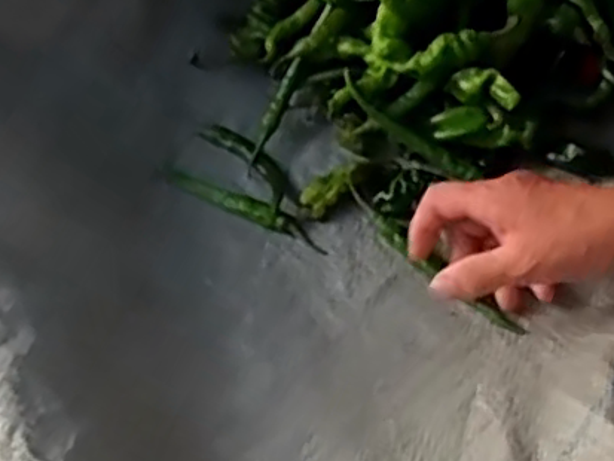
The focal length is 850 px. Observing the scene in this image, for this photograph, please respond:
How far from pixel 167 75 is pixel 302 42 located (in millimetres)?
111

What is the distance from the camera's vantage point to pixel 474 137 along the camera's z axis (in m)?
0.543

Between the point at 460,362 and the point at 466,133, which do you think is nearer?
the point at 460,362

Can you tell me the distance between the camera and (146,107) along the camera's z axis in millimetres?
614

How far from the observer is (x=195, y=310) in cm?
53.2

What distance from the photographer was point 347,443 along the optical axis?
466 millimetres

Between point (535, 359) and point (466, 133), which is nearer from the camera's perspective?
point (535, 359)

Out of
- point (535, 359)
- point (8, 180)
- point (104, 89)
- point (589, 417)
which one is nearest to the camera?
point (589, 417)

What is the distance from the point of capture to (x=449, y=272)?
0.471 m

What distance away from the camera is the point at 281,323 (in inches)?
20.60

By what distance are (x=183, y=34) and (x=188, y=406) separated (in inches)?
11.29

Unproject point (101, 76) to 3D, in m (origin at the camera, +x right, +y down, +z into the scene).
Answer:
(-0.139, -0.106, 0.607)

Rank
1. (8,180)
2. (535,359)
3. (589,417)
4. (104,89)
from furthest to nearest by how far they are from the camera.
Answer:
(104,89), (8,180), (535,359), (589,417)

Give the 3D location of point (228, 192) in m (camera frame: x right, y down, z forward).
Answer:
(-0.052, -0.026, 0.586)

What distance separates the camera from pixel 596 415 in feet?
1.388

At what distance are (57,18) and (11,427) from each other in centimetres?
29.9

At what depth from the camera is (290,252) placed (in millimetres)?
555

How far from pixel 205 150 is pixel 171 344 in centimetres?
16.6

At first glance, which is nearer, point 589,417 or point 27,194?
point 589,417

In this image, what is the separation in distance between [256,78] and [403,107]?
13.1 cm

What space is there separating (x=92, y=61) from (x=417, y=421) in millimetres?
333

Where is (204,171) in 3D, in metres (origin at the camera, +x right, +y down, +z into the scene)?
(-0.070, -0.041, 0.604)

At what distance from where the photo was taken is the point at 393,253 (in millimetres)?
539
